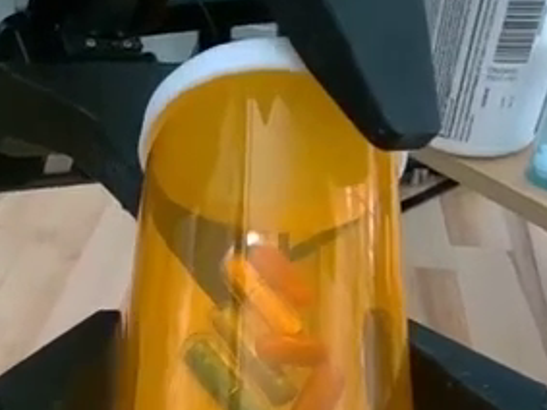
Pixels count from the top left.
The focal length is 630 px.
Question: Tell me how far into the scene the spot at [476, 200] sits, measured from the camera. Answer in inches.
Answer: approximately 21.7 in

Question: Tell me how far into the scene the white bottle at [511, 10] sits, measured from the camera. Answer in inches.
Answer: approximately 10.6 in

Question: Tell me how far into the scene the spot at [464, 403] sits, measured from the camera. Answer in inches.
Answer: approximately 3.1 in

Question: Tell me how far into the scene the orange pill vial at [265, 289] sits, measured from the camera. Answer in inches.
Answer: approximately 3.2 in

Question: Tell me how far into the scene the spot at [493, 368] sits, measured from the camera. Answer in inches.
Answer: approximately 3.4 in

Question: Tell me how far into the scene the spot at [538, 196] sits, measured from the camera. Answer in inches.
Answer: approximately 11.3 in

